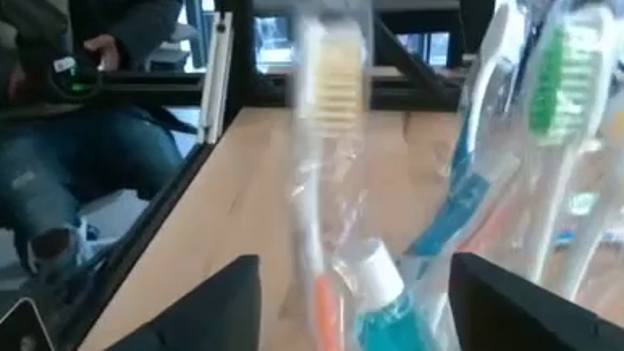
Q1. How far is pixel (338,295) from where the picture was taken? Roughly is fine.
A1. 16 centimeters

Q2. Tell me the distance from the camera to pixel (256,62). Roughly is fine.
A2. 60 centimeters

Q3. What is the depth value of pixel (371,288)? Roughly is fine.
A3. 18 centimeters

Q4. which is nearer, pixel (586,122) or pixel (78,295)
A4. pixel (586,122)

